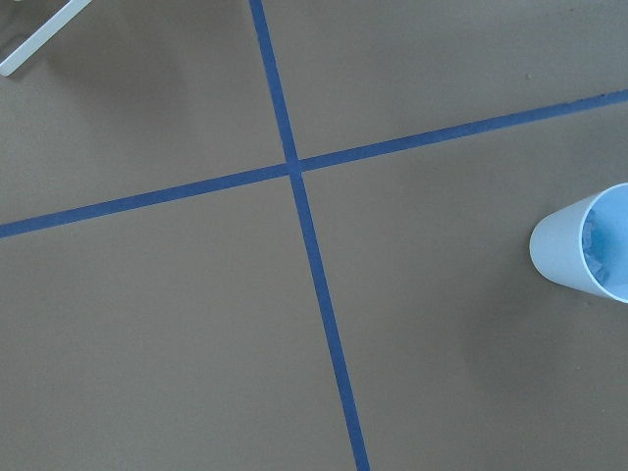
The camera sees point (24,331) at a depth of 34 centimeters.
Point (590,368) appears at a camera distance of 36 centimeters.
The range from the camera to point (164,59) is 36 centimeters.
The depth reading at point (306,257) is 36 centimeters.
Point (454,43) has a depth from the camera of 37 centimeters.
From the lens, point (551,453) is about 36 centimeters away.
